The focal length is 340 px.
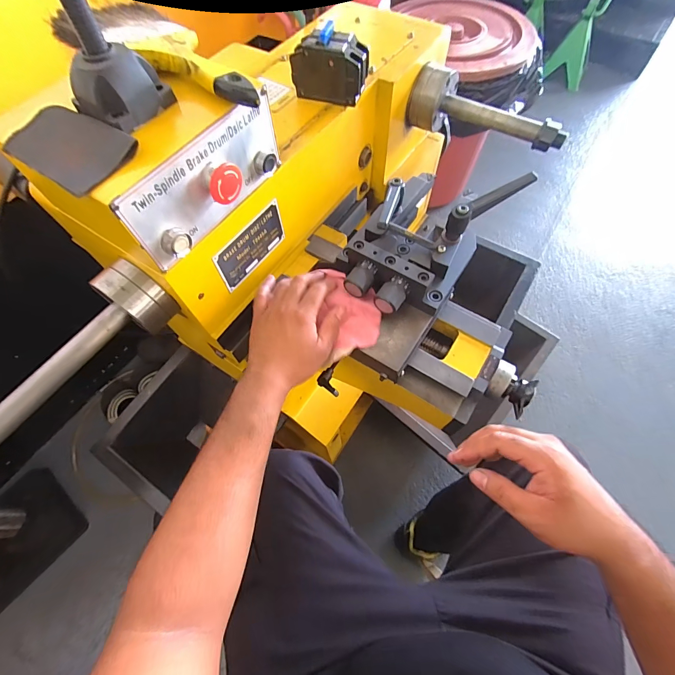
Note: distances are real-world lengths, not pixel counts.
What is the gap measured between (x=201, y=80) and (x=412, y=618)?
24.65 inches

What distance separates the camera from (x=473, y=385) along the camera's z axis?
0.418 metres

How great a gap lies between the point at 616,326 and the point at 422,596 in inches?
45.01

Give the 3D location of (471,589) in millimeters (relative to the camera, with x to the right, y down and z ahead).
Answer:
(176, 331, 452)

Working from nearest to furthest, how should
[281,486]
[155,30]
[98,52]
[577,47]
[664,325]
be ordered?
[98,52] → [155,30] → [281,486] → [664,325] → [577,47]

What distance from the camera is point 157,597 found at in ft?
0.875

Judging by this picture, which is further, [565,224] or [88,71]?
[565,224]

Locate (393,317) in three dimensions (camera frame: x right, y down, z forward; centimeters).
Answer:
(7.2, -2.6, 44.7)

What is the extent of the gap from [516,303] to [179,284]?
0.681 m

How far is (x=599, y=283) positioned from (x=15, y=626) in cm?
198.3

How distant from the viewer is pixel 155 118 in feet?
1.065

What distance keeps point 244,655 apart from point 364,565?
6.87 inches

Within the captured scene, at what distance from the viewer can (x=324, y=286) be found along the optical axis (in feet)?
1.360

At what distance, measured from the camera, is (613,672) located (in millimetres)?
396

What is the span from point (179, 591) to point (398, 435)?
2.646 feet

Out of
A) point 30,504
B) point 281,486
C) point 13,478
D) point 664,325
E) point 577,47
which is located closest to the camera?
point 281,486

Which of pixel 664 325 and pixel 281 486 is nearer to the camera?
pixel 281 486

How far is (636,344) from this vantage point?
43.73 inches

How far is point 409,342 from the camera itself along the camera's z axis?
0.423 metres

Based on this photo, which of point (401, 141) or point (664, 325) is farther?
point (664, 325)

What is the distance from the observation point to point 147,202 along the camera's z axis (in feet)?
0.996

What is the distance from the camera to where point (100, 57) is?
0.291 metres

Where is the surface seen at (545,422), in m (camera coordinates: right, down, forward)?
(0.624, 0.254, 1.033)
